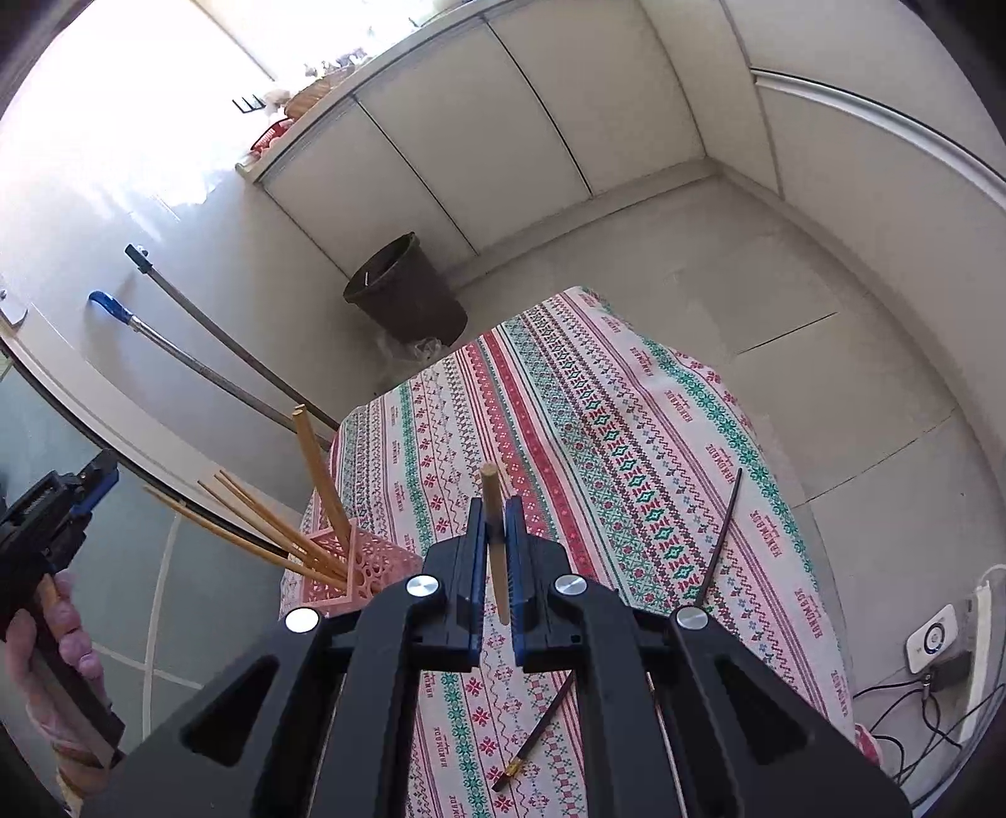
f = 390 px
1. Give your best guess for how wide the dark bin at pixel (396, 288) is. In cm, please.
That'd be about 21.0 cm.
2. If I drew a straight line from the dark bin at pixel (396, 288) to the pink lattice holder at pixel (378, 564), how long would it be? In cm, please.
Approximately 76.3 cm.
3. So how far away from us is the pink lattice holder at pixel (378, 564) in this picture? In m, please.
Maybe 0.323 m.
